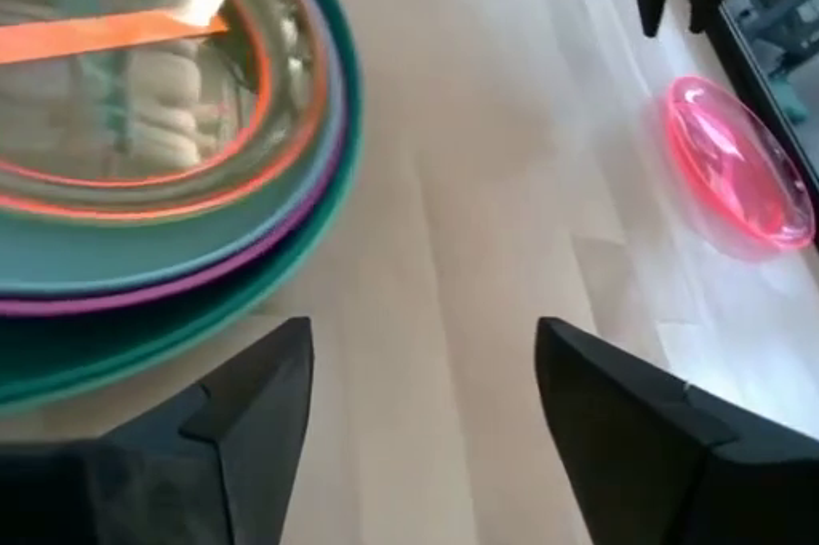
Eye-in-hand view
**For the fingers to point straight at the teal plate near <34, 371>, how much horizontal and vertical travel is needed? Report lengths in cm. Count right and down as positive.**
(-8.9, 0.8)

**So how far away from us is the teal plate near <34, 371> in this picture? Report lengths in cm.**
11.6

